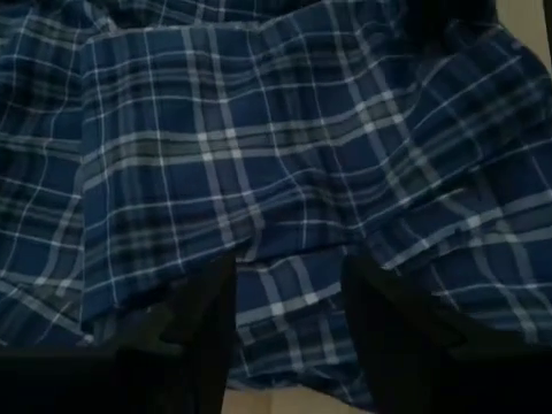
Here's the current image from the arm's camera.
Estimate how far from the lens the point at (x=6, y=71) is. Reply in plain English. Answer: The range from the camera to the point at (x=6, y=71) is 0.265m.
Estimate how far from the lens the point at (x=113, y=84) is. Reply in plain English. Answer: The range from the camera to the point at (x=113, y=84) is 0.248m.
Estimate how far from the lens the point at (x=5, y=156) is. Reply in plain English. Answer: The range from the camera to the point at (x=5, y=156) is 0.253m.
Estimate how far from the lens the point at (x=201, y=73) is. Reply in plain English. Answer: The range from the camera to the point at (x=201, y=73) is 0.256m.
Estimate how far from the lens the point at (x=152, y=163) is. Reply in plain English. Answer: The range from the camera to the point at (x=152, y=163) is 0.225m.
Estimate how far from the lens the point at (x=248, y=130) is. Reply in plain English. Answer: The range from the camera to the point at (x=248, y=130) is 0.243m.
